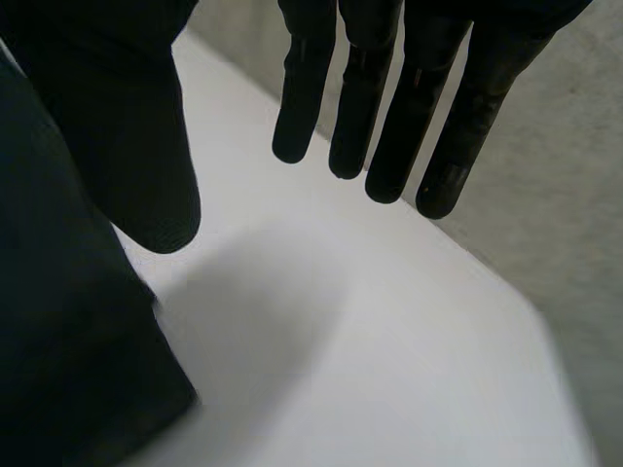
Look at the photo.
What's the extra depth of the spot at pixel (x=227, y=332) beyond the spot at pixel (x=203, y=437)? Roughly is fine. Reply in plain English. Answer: Approximately 5 cm.
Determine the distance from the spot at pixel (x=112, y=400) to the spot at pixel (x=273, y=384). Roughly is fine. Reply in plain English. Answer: Roughly 8 cm.
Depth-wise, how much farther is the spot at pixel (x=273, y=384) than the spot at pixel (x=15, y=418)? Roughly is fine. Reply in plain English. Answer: 7 cm more distance.
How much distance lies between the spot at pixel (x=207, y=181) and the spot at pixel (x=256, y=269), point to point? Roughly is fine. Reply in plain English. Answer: Around 10 cm, point to point.
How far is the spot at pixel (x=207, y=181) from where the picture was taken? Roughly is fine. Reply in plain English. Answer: About 34 cm from the camera.
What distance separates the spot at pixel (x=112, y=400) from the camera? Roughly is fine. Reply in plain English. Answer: Looks like 17 cm.
